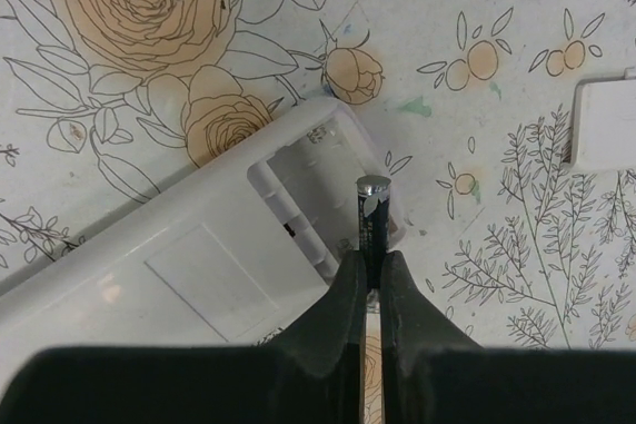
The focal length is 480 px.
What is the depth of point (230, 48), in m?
0.129
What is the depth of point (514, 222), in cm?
18.9
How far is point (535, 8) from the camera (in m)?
0.155
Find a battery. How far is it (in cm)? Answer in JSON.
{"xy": [373, 213], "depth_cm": 13.4}
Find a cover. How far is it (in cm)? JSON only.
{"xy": [625, 121], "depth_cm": 18.0}
